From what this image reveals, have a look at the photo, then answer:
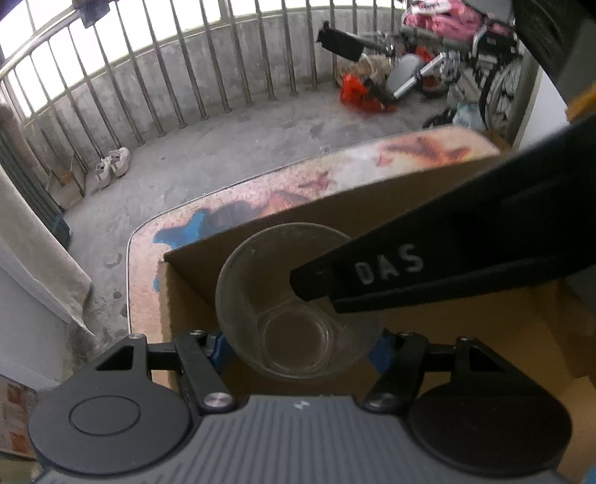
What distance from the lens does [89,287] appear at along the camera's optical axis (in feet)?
2.754

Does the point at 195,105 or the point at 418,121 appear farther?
the point at 195,105

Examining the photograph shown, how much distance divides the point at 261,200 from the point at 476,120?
127.0 cm

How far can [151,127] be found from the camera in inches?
58.98

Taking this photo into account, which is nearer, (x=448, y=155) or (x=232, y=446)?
(x=232, y=446)

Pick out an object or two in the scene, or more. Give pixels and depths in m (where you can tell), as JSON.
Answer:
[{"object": "wheelchair", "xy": [466, 56], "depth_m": 0.774}, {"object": "railing", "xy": [190, 74], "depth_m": 1.327}, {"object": "clear drinking glass", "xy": [294, 305]}, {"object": "open cardboard box", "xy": [186, 294]}]

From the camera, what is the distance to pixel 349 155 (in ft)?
1.143

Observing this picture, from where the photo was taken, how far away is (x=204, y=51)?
1.242 metres

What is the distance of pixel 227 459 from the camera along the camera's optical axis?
4.0 centimetres

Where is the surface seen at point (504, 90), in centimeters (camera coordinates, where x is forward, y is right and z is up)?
(91.0, 104.0, 80.8)

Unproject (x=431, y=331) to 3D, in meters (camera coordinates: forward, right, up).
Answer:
(0.198, 0.109, -0.066)

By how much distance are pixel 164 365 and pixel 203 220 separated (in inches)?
9.16

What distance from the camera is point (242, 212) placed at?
0.971 ft

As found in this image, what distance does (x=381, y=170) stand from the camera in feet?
1.058

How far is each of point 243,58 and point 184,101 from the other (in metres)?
0.462

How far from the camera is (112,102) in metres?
1.249

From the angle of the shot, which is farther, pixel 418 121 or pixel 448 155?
pixel 418 121

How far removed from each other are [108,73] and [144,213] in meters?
1.007
